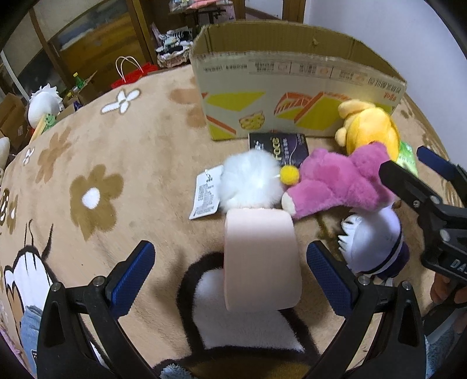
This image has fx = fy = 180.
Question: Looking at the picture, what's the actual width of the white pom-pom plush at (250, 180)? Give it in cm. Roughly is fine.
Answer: 5

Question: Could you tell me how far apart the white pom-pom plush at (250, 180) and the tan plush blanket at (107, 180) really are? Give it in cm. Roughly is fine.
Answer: 19

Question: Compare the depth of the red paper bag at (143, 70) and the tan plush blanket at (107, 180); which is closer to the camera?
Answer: tan plush blanket

